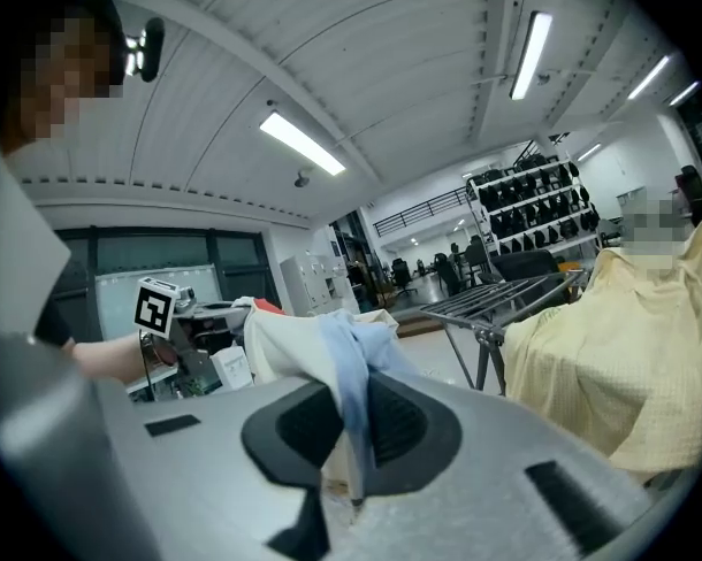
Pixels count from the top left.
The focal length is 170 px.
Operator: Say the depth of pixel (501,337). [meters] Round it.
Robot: 0.3 m
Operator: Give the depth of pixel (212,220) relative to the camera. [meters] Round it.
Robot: 2.2 m
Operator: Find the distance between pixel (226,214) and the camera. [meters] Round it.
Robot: 2.2 m
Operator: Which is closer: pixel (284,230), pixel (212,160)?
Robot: pixel (212,160)
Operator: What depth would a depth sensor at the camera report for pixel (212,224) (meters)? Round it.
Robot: 2.3 m
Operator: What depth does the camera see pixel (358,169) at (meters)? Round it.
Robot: 2.7 m
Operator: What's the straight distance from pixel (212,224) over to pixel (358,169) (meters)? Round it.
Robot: 2.6 m
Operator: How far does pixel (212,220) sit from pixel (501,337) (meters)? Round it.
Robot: 3.3 m
